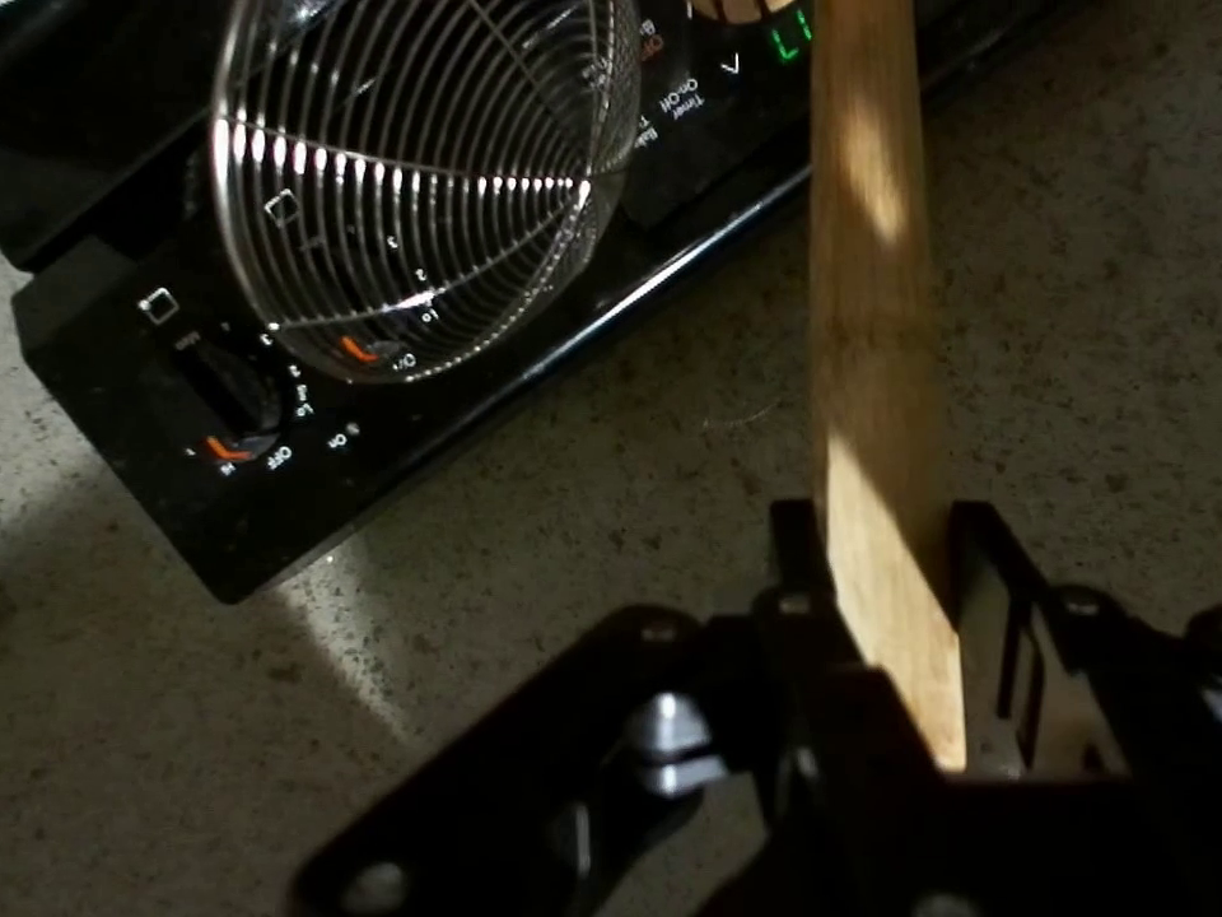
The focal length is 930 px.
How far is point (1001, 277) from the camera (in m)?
0.477
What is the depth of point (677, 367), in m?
0.497
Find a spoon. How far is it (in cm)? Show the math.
Location: (867, 293)
Opposite edges: (809, 389), (940, 381)
Apparent size = √((940 − 809)² + (389 − 381)²) = 131 px
Real size ≈ 2.4 cm
Depth = focal length × real size ÷ apparent size = 930 × 2.4 ÷ 131 = 17.0 cm
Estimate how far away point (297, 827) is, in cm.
52.1
